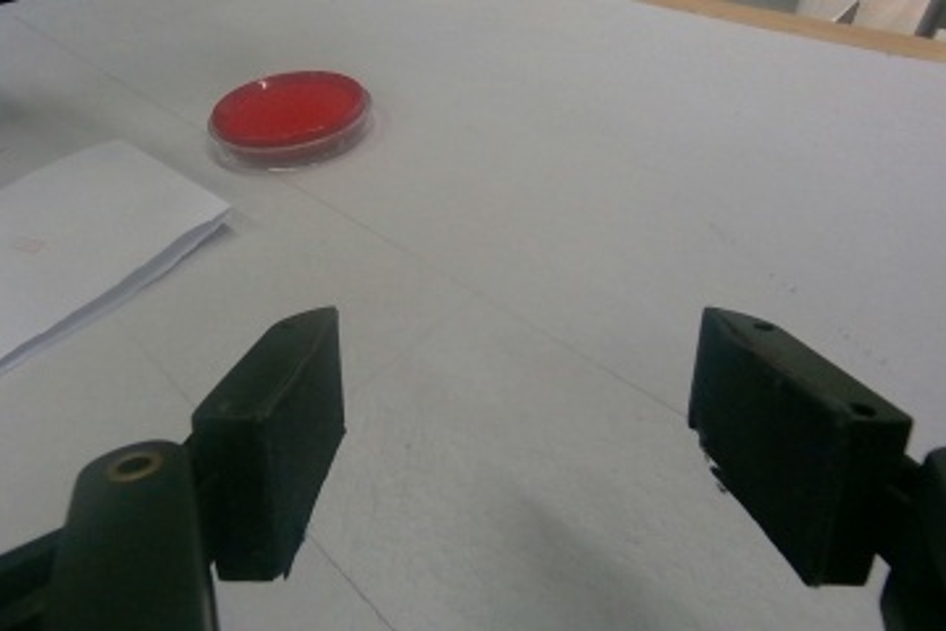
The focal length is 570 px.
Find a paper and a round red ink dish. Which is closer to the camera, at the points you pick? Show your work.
Paper: at (48, 253), depth ≈ 21.9 cm
Round red ink dish: at (287, 122), depth ≈ 27.1 cm
Depths: 21.9 < 27.1
Closer: paper
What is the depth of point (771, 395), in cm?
7.7
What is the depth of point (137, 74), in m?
0.35
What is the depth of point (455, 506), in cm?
14.6
